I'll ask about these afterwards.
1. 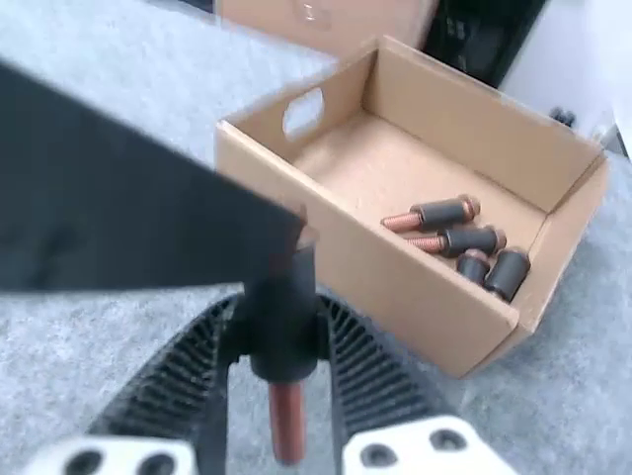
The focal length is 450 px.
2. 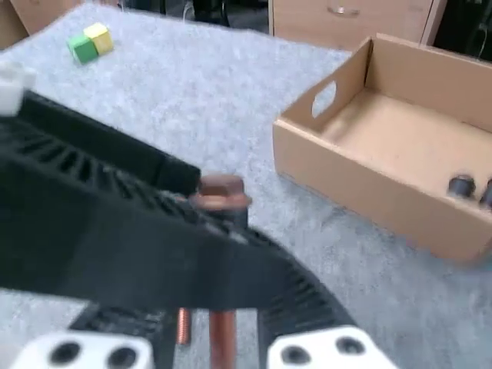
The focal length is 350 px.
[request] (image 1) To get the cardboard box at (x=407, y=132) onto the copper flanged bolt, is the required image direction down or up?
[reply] down
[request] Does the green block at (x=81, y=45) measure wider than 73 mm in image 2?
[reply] no
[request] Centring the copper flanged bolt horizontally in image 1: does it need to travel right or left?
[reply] left
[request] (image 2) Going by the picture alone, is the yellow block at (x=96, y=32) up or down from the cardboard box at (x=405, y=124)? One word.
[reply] up
